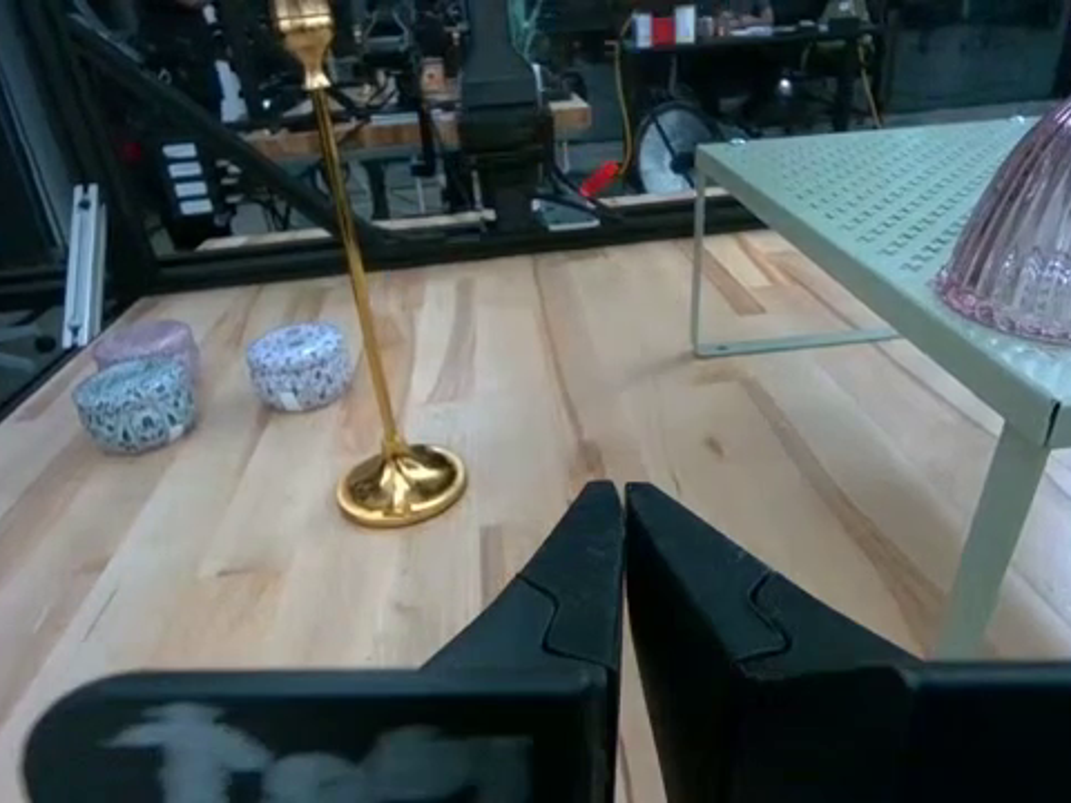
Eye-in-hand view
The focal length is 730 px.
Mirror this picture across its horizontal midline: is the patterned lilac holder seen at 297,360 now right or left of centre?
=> Left.
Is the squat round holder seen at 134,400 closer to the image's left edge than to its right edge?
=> Yes.
